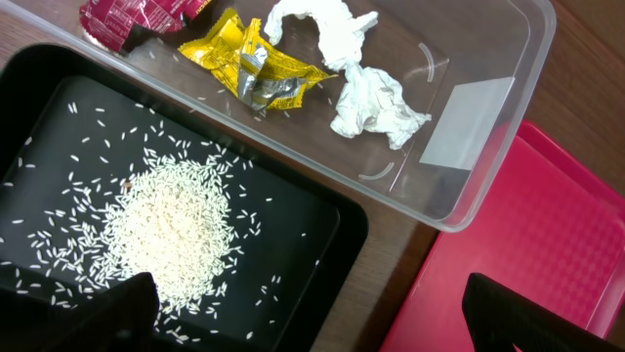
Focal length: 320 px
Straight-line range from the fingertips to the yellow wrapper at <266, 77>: 186 mm.
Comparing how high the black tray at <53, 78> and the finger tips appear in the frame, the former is higher.
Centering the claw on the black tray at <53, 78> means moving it 184 mm left and 37 mm up.
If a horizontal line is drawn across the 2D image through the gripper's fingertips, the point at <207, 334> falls below it.
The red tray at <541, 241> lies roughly 394 mm from the fingertips.
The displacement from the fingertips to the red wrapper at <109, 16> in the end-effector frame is 139 mm left, 77 mm up and 170 mm forward.
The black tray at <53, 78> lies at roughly 222 mm from the camera.
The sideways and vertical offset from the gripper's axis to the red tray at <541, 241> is 273 mm right and 162 mm down.
